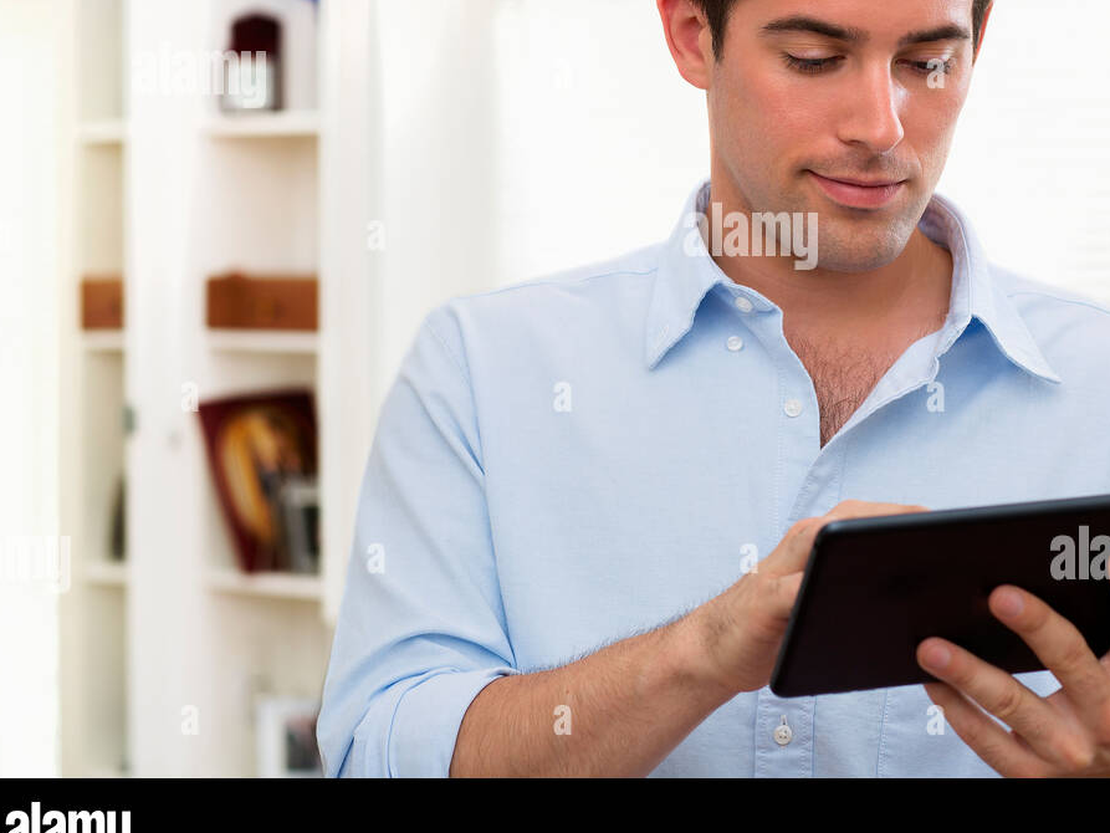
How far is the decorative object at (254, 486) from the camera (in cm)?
281.2
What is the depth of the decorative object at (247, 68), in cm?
286.9
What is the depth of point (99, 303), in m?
2.854
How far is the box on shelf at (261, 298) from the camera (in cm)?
279.5
